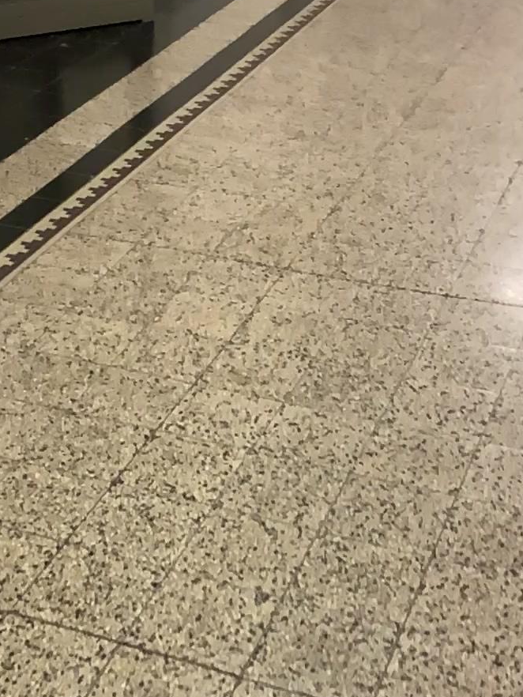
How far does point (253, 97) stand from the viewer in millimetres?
4371

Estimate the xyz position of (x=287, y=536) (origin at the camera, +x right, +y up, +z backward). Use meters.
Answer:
(0.05, -0.33, -2.21)

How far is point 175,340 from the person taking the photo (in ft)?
9.32

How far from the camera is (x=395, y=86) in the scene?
14.8ft

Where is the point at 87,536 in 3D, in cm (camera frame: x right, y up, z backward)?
(-31, -33, -219)

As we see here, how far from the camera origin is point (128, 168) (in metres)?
3.76

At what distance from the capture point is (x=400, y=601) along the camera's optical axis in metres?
2.06

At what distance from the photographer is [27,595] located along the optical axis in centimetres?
204

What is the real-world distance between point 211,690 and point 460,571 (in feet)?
1.68

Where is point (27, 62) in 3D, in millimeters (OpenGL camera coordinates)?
(-864, 1048, -4747)

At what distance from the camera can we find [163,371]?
2.72 m

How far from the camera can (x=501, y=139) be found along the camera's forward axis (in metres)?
4.04

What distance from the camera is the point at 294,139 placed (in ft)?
13.2
